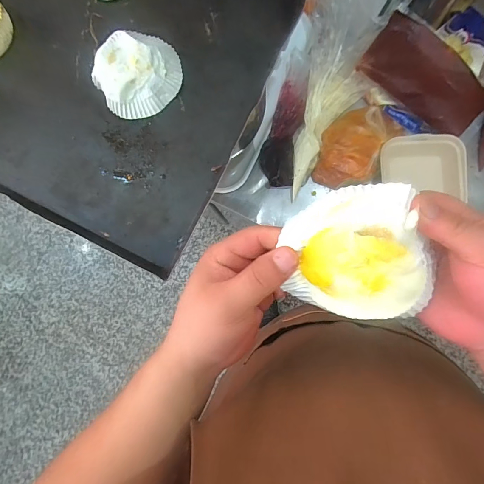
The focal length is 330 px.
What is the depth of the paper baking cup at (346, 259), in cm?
24.0
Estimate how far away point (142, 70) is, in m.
0.400
